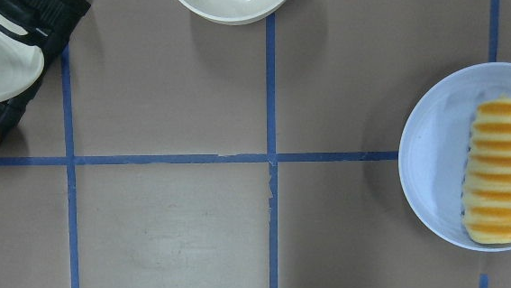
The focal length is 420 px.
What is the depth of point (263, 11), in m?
0.401
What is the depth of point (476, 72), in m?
0.443
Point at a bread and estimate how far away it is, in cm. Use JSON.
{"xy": [495, 172], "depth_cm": 43.4}
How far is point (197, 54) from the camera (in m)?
0.478
